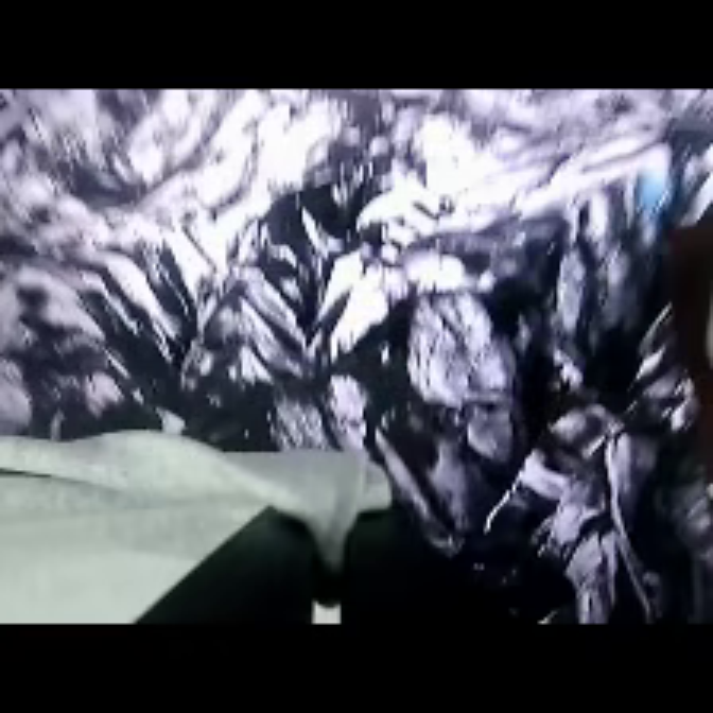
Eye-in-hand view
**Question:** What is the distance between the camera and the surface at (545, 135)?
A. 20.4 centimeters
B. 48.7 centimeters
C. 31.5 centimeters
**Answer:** B.

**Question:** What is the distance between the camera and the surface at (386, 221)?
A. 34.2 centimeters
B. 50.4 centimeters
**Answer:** B.

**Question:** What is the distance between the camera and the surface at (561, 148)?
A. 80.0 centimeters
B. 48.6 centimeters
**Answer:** B.

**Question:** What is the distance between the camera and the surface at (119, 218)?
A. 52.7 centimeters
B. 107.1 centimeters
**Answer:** A.

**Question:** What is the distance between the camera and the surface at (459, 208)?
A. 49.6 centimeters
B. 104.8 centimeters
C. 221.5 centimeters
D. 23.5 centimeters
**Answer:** A.

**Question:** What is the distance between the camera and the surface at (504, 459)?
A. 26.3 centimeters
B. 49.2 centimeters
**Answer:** B.

